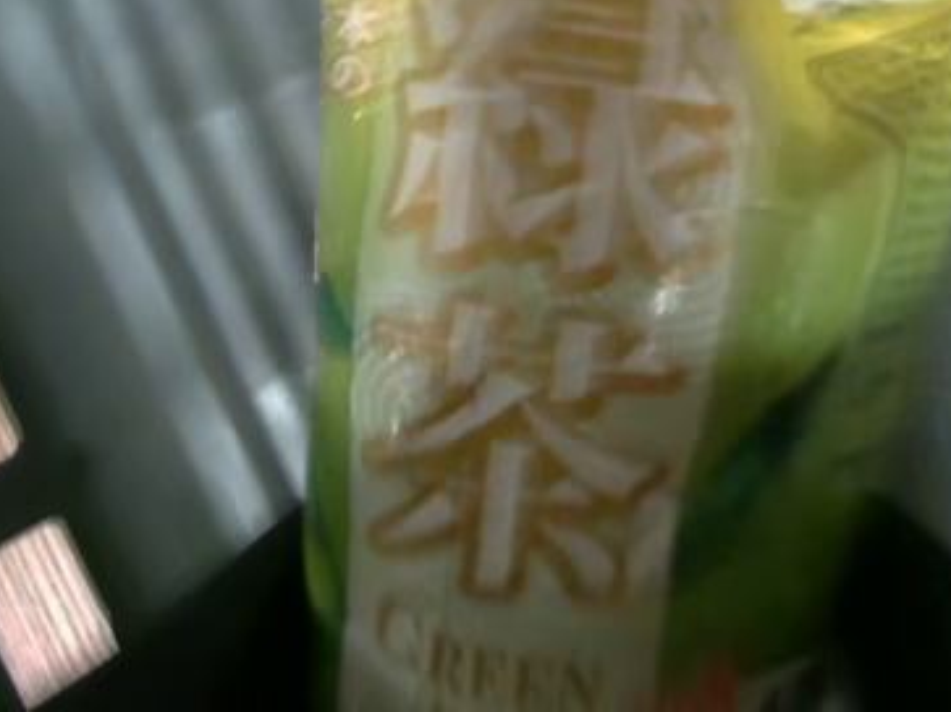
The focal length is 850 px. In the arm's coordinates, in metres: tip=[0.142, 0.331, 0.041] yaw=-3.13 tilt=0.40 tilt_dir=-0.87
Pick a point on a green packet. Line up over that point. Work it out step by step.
Green packet: at (651, 160)
Where the gripper would land: (566, 544)
Gap right in the image ≈ 0.014 m
Gap up in the image ≈ 0.045 m
Image right, in the arm's axes = (cos(yaw), sin(yaw)) = (cos(-3.13), sin(-3.13)) = (-1.000, -0.012)
Image up, in the arm's axes = (-sin(yaw), cos(yaw)) = (0.012, -1.000)
Move = gap right · image right + gap up · image up = 0.014 · (-1.000, -0.012) + 0.045 · (0.012, -1.000) = (-0.013, -0.045) m
Target = tip + move = (0.142, 0.331) + (-0.013, -0.045) = (0.129, 0.286) m
Distance to move = √((-0.013)² + (-0.045)²) = 0.047 m
Lined up before the move (within 0.02 m)? 0.047 ≥ 0.02, so no
